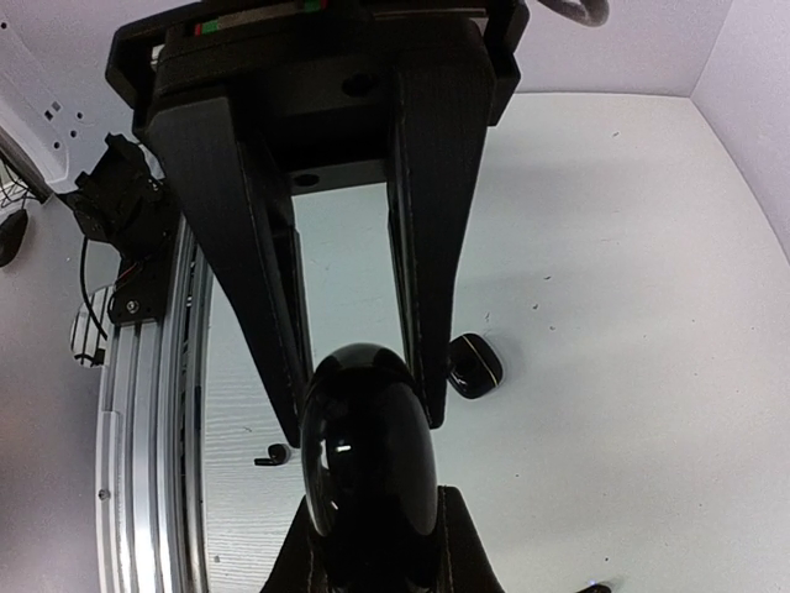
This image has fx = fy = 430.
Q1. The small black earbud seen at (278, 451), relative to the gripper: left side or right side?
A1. Left.

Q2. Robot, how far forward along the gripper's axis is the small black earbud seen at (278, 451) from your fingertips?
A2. I'd say 18.6 cm.

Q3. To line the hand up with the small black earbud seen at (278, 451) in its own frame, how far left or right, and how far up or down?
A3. The gripper should go 9.0 cm to the left and 18.1 cm down.

